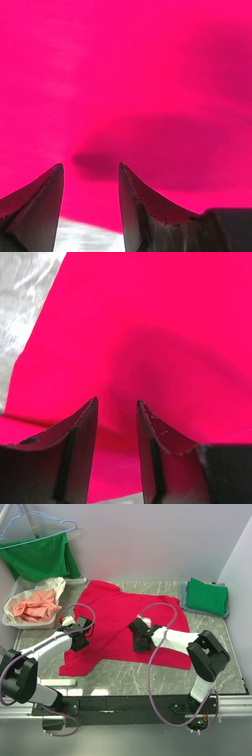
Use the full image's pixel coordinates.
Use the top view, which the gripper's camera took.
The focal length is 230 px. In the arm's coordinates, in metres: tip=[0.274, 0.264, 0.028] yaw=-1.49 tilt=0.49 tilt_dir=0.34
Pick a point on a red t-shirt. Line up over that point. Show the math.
Red t-shirt: pixel (82, 78)
Where the gripper would land: (94, 159)
Offset right in the image ≈ -0.006 m
Offset up in the image ≈ 0.056 m
Image right, in the arm's axes = (cos(yaw), sin(yaw)) = (cos(-1.49), sin(-1.49)) = (0.081, -0.997)
Image up, in the arm's axes = (-sin(yaw), cos(yaw)) = (0.997, 0.081)
Move = offset right * image right + offset up * image up = -0.006 * (0.081, -0.997) + 0.056 * (0.997, 0.081) = (0.055, 0.011) m
Goal = tip + move = (0.274, 0.264) + (0.055, 0.011) = (0.329, 0.275) m
Distance to move = sqrt(0.055^2 + 0.011^2) = 0.056 m
Already lined up (within 0.02 m)? 0.056 >= 0.02, so no
